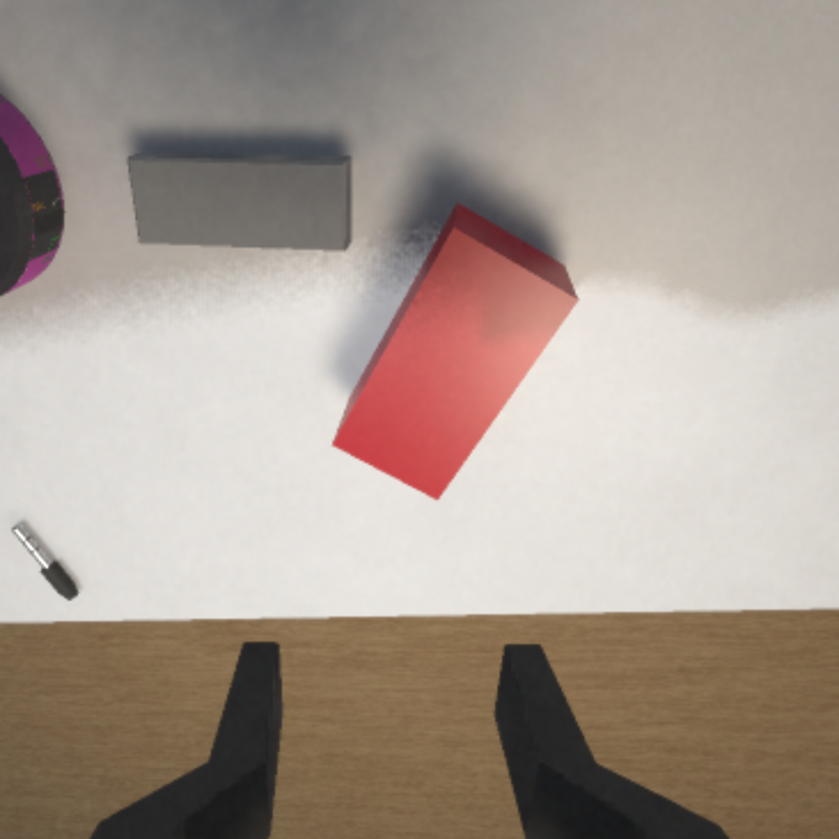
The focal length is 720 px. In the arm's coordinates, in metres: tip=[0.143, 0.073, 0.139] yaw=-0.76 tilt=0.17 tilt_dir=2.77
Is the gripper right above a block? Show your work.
Block: at (455, 351)
Where the gripper would land: (432, 379)
Error right in the picture ≈ 0.007 m
Error up in the picture ≈ 0.011 m
Picture right, in the arm's axes = (cos(yaw), sin(yaw)) = (cos(-0.76), sin(-0.76)) = (0.725, -0.689)
Picture up, in the arm's axes = (-sin(yaw), cos(yaw)) = (0.689, 0.725)
Move = error right * picture right + error up * picture up = 0.007 * (0.725, -0.689) + 0.011 * (0.689, 0.725) = (0.013, 0.003) m
Target = tip + move = (0.143, 0.073) + (0.013, 0.003) = (0.156, 0.076) m
Length of the move = sqrt(0.013^2 + 0.003^2) = 0.013 m
Lined up (within 0.02 m)? 0.013 < 0.02, so yes
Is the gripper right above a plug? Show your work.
Plug: at (49, 567)
Where the gripper would land: (432, 379)
Error right in the picture ≈ -0.212 m
Error up in the picture ≈ -0.148 m
Picture right, in the arm's axes = (cos(yaw), sin(yaw)) = (cos(-0.76), sin(-0.76)) = (0.725, -0.689)
Picture up, in the arm's axes = (-sin(yaw), cos(yaw)) = (0.689, 0.725)
Move = error right * picture right + error up * picture up = -0.212 * (0.725, -0.689) + (-0.148) * (0.689, 0.725) = (-0.256, 0.039) m
Target = tip + move = (0.143, 0.073) + (-0.256, 0.039) = (-0.113, 0.112) m
Length of the move = sqrt((-0.256)^2 + 0.039^2) = 0.259 m
Lined up (within 0.02 m)? 0.259 >= 0.02, so no
